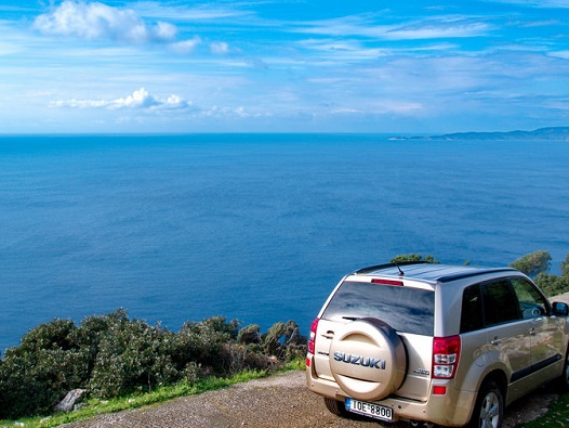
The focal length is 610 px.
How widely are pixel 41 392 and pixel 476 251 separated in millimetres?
63663

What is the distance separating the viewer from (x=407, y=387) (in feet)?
20.1

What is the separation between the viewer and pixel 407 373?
20.1 feet

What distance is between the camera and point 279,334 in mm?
14805

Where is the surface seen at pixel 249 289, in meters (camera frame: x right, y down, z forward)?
(-3.49, 7.48, 61.32)

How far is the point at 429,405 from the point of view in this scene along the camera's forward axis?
19.8 feet

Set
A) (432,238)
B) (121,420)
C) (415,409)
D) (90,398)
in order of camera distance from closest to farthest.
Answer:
(415,409)
(121,420)
(90,398)
(432,238)

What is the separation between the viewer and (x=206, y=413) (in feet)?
24.8

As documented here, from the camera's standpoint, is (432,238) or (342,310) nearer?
(342,310)

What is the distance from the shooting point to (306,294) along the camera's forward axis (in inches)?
2322

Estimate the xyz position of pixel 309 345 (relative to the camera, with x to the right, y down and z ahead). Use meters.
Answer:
(0.28, 1.46, 6.97)

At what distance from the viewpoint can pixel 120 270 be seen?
65.2 meters

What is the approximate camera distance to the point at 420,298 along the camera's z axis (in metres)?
6.27

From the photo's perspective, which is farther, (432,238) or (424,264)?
(432,238)

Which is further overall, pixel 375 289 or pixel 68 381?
pixel 68 381

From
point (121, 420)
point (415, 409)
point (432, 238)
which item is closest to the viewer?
point (415, 409)

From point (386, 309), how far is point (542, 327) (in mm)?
2532

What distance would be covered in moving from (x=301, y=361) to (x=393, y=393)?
4.36 m

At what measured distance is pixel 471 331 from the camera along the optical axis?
637 centimetres

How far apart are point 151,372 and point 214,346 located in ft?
4.89

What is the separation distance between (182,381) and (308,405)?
1.96 m

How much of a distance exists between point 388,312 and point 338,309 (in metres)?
0.57

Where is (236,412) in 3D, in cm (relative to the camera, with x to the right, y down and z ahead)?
(-59, 240, 763)
